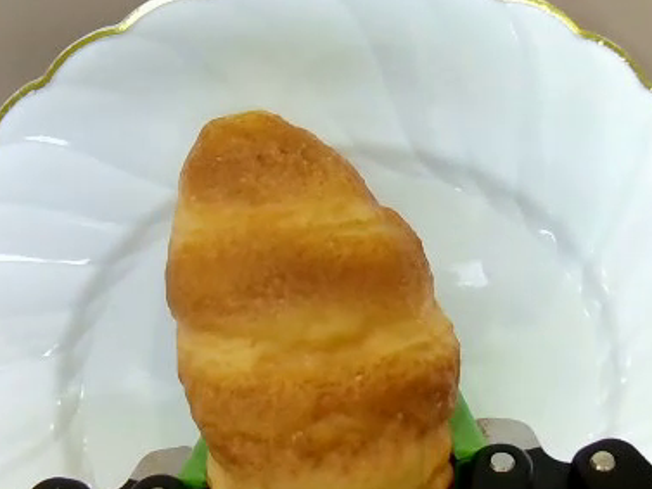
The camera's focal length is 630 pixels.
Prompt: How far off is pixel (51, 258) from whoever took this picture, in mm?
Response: 133 millimeters

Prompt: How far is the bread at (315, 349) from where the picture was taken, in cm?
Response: 10.3 centimeters

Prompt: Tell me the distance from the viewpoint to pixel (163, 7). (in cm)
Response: 11.6 centimeters

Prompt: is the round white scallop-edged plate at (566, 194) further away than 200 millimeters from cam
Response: no

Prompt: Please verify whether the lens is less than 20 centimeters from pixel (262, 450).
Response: yes

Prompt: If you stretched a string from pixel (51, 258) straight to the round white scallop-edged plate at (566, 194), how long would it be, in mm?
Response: 117 millimeters

